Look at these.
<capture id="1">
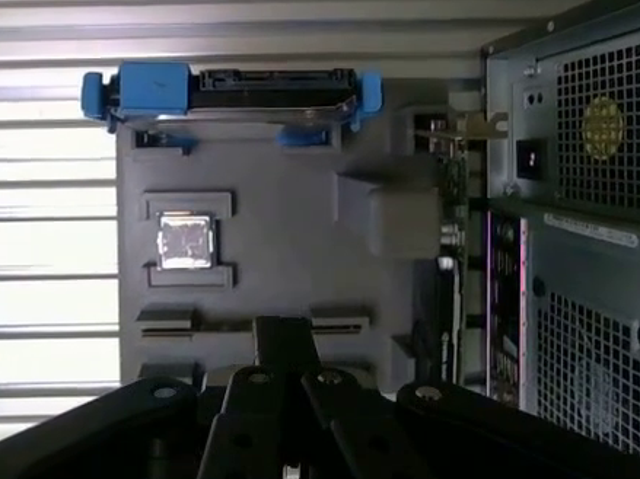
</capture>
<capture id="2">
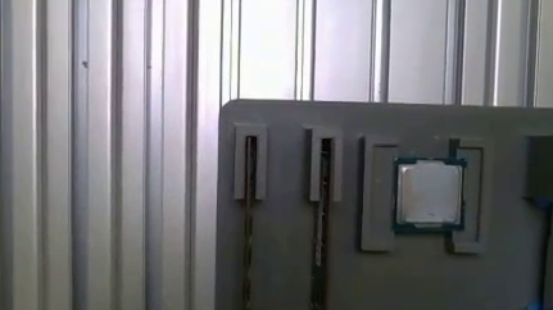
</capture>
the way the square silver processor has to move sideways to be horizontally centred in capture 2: left.
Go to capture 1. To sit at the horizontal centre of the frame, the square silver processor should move right.
